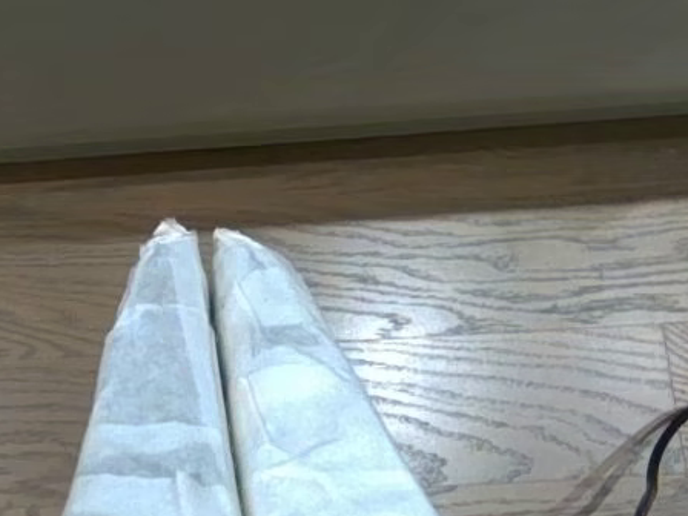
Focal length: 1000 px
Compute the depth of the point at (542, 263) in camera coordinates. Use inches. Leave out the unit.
36.9
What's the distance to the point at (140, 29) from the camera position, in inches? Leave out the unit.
24.6
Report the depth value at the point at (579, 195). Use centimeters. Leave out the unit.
95.9
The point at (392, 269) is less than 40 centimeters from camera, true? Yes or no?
no
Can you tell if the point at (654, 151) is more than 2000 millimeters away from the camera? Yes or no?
no
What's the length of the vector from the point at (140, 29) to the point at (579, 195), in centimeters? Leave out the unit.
47.8
